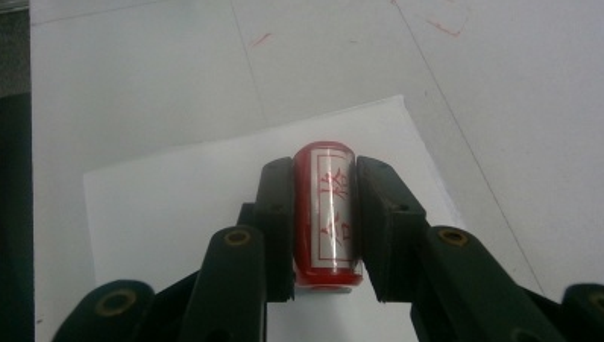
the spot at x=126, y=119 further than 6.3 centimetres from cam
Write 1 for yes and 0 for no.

1

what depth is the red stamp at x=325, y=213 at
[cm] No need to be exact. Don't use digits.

Nine centimetres

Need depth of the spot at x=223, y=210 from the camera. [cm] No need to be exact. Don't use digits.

Fourteen centimetres

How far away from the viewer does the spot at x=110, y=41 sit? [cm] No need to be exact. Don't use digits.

Seventeen centimetres

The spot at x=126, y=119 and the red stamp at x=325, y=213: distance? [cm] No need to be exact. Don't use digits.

Twelve centimetres

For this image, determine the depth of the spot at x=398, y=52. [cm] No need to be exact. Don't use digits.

Eighteen centimetres

